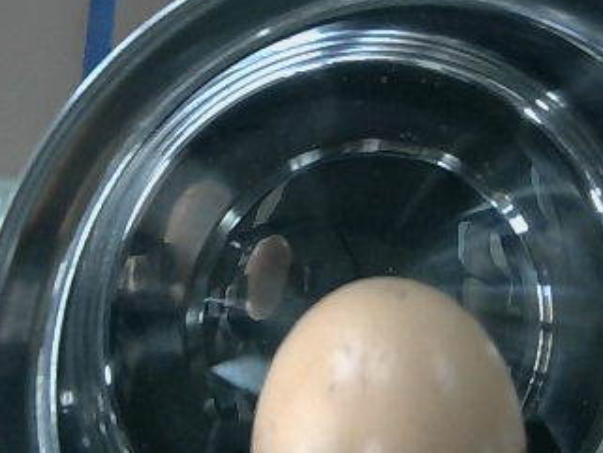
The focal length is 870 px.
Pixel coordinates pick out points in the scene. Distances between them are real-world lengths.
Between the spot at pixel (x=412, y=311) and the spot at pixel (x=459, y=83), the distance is 149 millimetres.
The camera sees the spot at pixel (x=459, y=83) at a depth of 280 millimetres.
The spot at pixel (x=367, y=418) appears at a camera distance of 138 millimetres.
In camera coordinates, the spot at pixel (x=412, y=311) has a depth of 148 millimetres.
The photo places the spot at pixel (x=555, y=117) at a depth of 279 millimetres.
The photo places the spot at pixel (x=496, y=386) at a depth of 147 millimetres.
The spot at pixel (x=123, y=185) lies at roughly 239 millimetres from the camera.
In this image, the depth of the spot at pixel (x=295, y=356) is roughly 151 millimetres.
